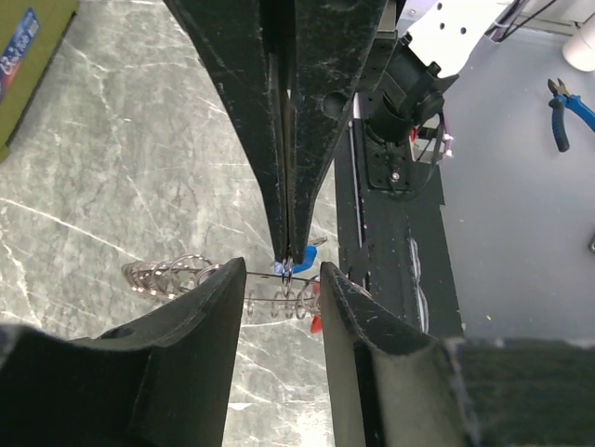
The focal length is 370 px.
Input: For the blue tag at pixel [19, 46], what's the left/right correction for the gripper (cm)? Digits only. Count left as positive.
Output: 30
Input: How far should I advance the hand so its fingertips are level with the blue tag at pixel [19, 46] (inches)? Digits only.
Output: 13
